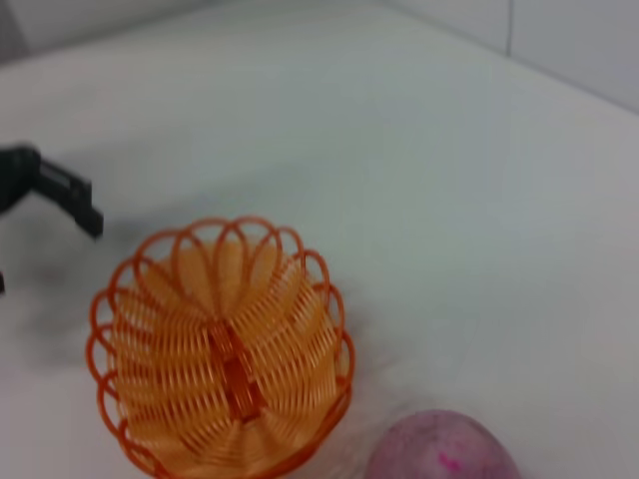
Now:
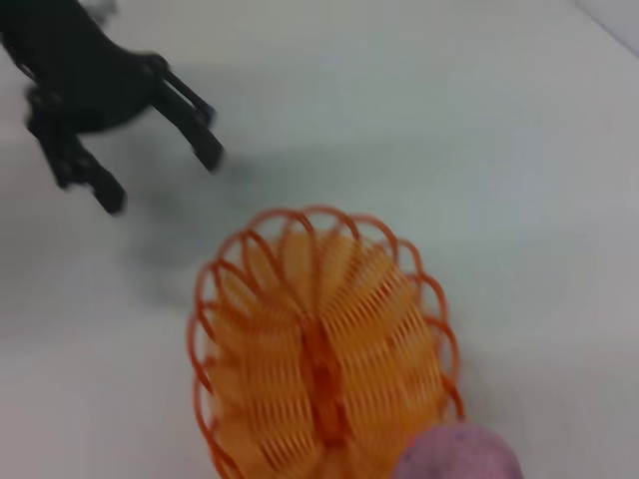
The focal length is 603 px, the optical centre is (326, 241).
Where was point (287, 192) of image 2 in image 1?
[182, 226]
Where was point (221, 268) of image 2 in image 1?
[116, 295]
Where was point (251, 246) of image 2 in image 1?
[143, 271]
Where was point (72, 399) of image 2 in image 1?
out of view
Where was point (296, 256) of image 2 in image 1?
[190, 270]
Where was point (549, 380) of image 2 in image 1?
[442, 317]
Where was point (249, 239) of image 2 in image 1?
[140, 265]
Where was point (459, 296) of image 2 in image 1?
[352, 271]
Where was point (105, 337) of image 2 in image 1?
[19, 390]
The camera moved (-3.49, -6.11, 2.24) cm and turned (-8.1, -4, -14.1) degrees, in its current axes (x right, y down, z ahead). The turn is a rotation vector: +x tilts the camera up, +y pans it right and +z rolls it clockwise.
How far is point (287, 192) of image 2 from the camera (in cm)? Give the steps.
Same point in image 1: (182, 226)
Lens distortion: small
With the camera's turn undone = (182, 226) rotated by (8.1, 4, 14.1) degrees = (242, 112)
Disparity in y = 112 - 192 = -80 px
Pixels from centre = 112 - 241 = -129 px
Depth = (focal length * move down - pixels from centre * move ahead) / disparity = (603 * (-6.11) - (-129) * 2.24) / (-80) = (-3684.33 - (-288.96)) / (-80) = -3395.37 / (-80) = 42.4 cm
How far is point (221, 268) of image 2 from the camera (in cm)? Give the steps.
Same point in image 1: (116, 295)
Lens distortion: small
With the camera's turn undone = (116, 295) rotated by (8.1, 4, 14.1) degrees = (165, 163)
Disparity in y = 163 - 268 = -105 px
Pixels from centre = 163 - 241 = -78 px
Depth = (focal length * move down - pixels from centre * move ahead) / disparity = (603 * (-6.11) - (-78) * 2.24) / (-105) = (-3684.33 - (-174.72)) / (-105) = -3509.61 / (-105) = 33.4 cm
